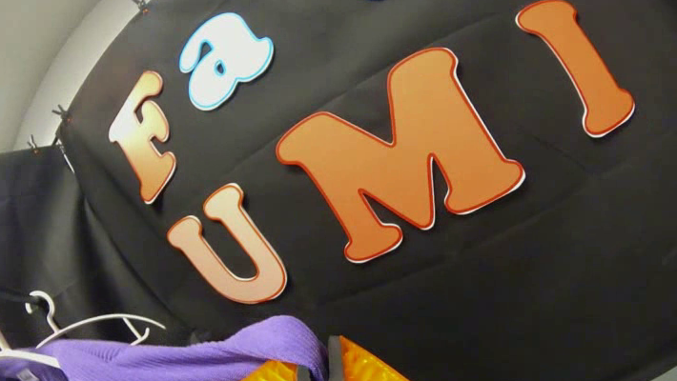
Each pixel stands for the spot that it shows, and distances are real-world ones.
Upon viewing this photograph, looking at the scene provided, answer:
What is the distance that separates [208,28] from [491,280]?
3.143ft

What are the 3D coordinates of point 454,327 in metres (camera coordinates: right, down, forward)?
(0.276, 0.350, 0.598)

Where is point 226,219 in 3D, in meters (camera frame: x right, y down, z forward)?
(-0.263, 0.076, 0.675)

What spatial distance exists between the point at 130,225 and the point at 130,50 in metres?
0.67

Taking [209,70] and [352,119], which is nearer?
[352,119]

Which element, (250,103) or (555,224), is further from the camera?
(250,103)

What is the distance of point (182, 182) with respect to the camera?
2.310ft

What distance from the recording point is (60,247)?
0.65 metres

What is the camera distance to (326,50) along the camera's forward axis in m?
0.56

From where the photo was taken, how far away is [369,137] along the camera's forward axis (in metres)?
0.56

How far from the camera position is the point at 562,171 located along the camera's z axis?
1.559 ft

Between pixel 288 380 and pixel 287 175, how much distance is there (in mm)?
548

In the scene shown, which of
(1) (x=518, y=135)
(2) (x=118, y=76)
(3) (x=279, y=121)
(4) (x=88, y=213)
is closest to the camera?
(1) (x=518, y=135)

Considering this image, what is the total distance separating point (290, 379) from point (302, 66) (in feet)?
2.03

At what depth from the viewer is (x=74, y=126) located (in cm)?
82.6

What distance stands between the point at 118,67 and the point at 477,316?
131.4cm

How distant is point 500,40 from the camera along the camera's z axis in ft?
1.51

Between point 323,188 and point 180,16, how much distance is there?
0.71 m

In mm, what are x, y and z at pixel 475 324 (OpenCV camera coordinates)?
(323, 340, 583)

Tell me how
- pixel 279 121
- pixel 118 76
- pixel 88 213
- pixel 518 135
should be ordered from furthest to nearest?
pixel 88 213 > pixel 118 76 > pixel 279 121 > pixel 518 135

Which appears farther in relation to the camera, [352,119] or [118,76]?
[118,76]

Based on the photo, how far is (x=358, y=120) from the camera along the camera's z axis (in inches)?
22.10

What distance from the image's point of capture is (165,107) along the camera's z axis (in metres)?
0.69
